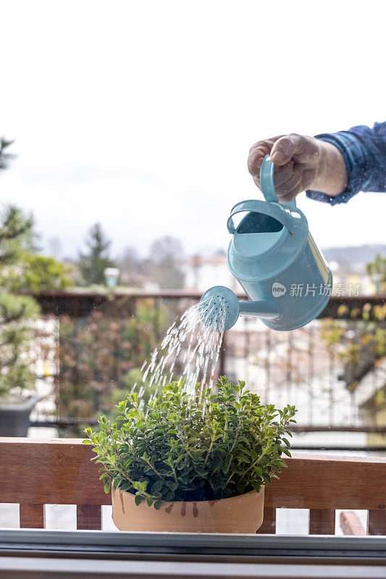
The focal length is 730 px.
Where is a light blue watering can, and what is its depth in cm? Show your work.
Location: (271, 266)
Edge pixels: (265, 323), (269, 158)
Apparent size = √((269 − 265)² + (323 − 158)²) = 165 px
Real size ≈ 24.9 cm
Distance = focal length × real size ÷ apparent size = 730 × 24.9 ÷ 165 = 110.2 cm
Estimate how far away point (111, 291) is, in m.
1.349
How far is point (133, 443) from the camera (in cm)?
106.2
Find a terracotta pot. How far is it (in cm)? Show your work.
Location: (190, 514)
Edge pixels: (113, 515), (262, 514)
Apparent size = √((262 − 113)² + (515 − 514)²) = 149 px
Real size ≈ 20.8 cm
Distance = focal length × real size ÷ apparent size = 730 × 20.8 ÷ 149 = 101.9 cm
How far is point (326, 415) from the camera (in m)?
1.278
